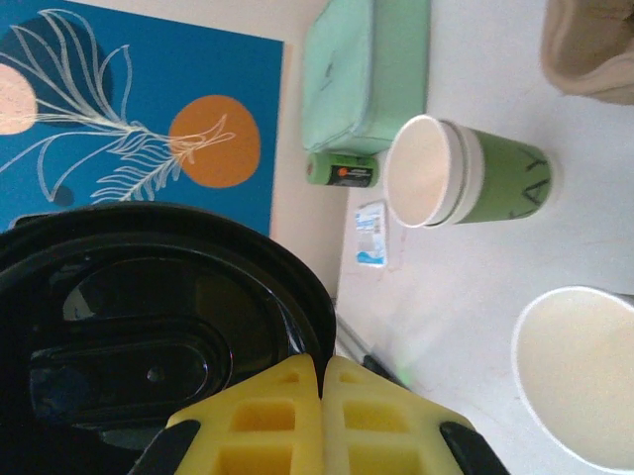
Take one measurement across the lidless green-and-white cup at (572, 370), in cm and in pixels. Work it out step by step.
Real span ≈ 8.8 cm
Endpoints: (572, 286), (572, 456)
Span in pixels = 456 - 286 = 170 px
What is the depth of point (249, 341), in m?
0.100
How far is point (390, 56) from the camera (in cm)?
48.1
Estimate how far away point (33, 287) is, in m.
0.084
